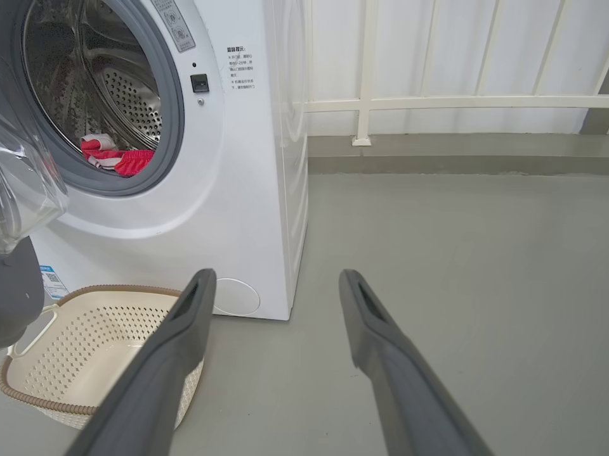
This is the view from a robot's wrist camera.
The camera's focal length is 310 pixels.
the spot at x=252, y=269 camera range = 545 millimeters
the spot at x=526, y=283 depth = 708 millimeters
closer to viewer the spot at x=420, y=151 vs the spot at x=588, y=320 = The spot at x=588, y=320
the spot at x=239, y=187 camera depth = 453 millimeters
